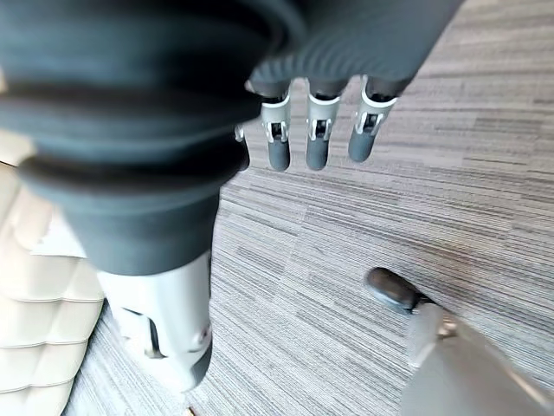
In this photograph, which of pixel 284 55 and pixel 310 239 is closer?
pixel 284 55

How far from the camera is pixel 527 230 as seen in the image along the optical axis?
19.00 inches

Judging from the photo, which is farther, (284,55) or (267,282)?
(267,282)

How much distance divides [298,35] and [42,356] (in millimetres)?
1519

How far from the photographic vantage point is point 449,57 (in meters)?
0.624

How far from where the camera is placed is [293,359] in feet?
2.230

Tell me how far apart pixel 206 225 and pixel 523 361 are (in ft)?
2.060

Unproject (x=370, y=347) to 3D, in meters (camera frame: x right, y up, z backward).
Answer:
(0.226, -0.269, -0.588)

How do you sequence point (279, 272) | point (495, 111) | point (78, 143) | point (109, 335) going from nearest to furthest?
point (78, 143), point (495, 111), point (279, 272), point (109, 335)

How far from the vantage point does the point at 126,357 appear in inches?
40.63

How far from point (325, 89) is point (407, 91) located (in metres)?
0.684

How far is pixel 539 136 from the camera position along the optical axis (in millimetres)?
501

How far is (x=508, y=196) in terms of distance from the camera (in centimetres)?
50.8

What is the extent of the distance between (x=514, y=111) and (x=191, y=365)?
727 millimetres

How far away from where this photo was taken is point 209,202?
0.064 metres

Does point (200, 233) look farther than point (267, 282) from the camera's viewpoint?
No

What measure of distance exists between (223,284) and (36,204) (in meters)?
0.764

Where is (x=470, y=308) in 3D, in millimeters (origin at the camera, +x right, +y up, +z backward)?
(379, -160, -504)

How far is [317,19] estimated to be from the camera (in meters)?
0.062

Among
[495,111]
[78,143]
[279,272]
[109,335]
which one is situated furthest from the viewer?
[109,335]

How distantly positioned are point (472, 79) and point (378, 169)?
25.9 centimetres

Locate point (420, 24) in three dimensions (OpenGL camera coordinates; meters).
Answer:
(0.041, 0.051, -0.071)

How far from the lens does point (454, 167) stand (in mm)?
568
